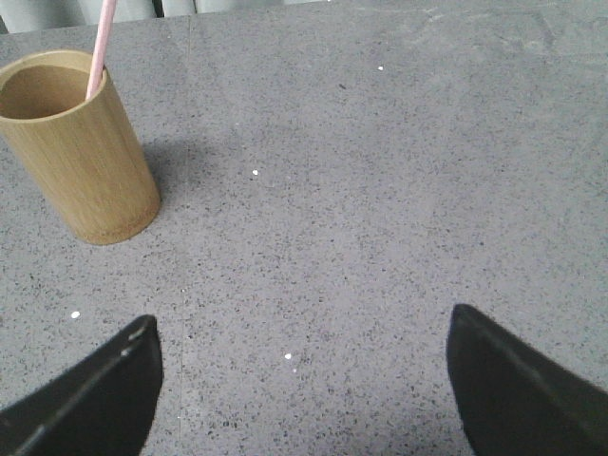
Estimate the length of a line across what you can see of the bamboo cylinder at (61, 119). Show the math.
True span ~ 14.7 cm
Edge pixels: (33, 54), (115, 241)
Apparent span = sqrt((115 - 33)**2 + (241 - 54)**2) = 204 px
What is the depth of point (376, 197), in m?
0.409
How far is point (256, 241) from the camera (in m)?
0.383
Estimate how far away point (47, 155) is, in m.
0.301
